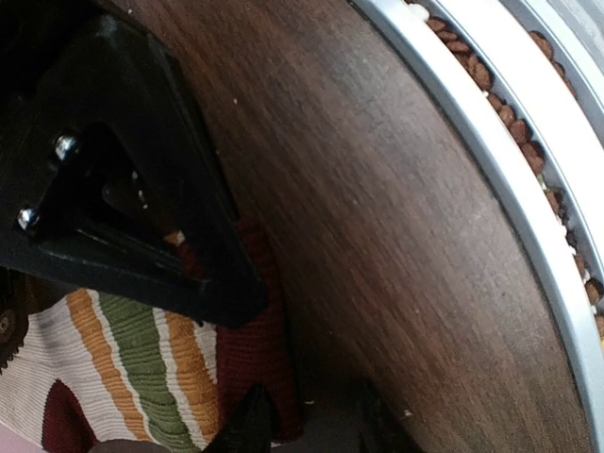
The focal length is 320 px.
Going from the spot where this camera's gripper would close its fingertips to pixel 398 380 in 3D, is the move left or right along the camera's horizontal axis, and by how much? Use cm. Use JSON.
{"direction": "right", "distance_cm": 2.7}

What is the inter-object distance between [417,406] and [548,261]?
6.2 cm

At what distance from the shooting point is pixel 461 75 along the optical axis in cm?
8.1

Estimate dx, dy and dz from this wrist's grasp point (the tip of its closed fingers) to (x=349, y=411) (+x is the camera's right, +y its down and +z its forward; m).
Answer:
(0.012, 0.007, 0.003)

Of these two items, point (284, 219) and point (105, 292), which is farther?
point (284, 219)

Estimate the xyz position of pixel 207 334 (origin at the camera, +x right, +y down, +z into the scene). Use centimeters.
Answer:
(-3.5, 3.3, 10.0)

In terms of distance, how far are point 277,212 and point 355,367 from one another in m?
0.055

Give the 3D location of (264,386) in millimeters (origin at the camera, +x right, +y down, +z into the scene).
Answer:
(-14, 46, 90)

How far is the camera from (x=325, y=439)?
0.099m

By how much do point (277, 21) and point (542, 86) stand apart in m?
0.091

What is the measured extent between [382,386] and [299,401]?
0.029 metres

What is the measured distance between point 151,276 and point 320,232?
49 millimetres

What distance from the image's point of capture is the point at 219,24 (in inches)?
3.88

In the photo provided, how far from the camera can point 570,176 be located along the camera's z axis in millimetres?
74

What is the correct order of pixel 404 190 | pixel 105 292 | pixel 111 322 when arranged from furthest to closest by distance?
pixel 111 322 > pixel 404 190 > pixel 105 292

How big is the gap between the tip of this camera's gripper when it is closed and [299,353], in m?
0.017

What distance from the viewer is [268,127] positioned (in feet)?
0.317

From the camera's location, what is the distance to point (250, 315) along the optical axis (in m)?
0.085

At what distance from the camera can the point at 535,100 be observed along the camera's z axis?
0.247ft

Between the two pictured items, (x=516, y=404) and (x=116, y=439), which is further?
(x=116, y=439)

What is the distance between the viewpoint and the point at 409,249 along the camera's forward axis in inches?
3.51

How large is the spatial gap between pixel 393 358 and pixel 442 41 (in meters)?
0.102

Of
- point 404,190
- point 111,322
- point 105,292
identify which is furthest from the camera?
point 111,322

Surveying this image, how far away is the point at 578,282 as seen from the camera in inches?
2.98

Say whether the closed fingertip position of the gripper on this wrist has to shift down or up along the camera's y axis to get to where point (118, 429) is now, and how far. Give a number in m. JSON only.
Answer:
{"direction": "down", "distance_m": 0.046}

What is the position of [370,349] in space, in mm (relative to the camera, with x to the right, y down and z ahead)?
(19, 35, 93)
